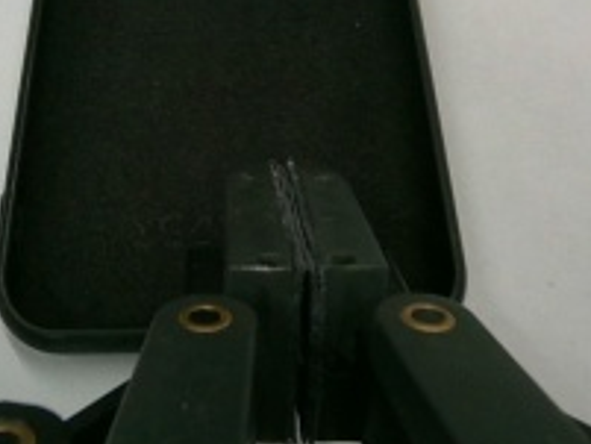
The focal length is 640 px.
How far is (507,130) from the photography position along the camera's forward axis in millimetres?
131

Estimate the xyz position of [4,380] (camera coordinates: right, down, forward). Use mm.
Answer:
(-48, 26, 103)

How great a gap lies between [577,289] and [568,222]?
13 millimetres

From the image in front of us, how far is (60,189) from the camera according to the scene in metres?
0.116

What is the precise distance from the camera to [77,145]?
0.392 ft

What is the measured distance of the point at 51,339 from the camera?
0.333 ft

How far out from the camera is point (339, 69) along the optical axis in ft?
0.432

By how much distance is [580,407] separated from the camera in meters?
0.111

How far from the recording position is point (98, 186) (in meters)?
0.117

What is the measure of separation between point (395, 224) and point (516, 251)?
0.022 metres

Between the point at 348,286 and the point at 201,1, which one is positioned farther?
the point at 201,1

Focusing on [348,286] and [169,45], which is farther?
[169,45]

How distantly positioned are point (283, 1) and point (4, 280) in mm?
82

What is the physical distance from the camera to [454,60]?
13.6 centimetres

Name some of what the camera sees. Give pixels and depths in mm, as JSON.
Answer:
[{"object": "case", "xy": [221, 74], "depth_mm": 129}]

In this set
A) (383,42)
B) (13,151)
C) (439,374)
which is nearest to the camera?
(439,374)

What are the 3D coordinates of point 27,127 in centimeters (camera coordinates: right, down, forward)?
(-5.3, -1.8, 12.0)

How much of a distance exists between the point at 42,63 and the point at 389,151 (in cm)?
7.3
